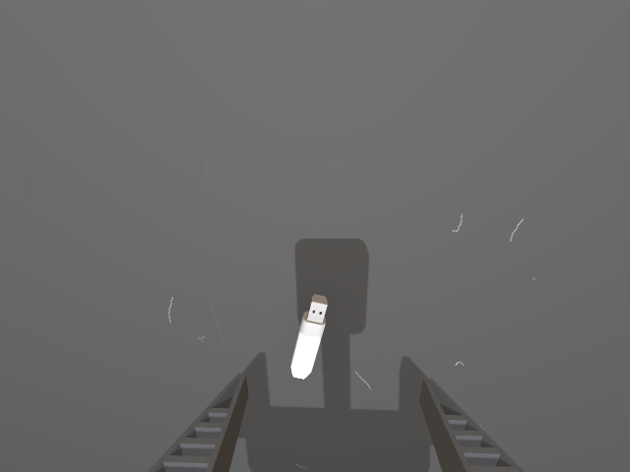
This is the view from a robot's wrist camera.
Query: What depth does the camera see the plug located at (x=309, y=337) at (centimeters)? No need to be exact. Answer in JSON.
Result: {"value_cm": 15}
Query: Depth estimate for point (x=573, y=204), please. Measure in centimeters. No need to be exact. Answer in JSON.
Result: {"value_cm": 13}
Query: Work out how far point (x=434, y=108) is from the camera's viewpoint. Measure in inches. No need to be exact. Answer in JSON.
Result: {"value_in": 4}
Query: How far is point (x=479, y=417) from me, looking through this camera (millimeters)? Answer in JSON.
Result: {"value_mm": 177}
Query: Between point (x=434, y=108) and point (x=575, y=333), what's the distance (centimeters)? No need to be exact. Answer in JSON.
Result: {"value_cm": 14}
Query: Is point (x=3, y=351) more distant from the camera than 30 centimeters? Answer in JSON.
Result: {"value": false}
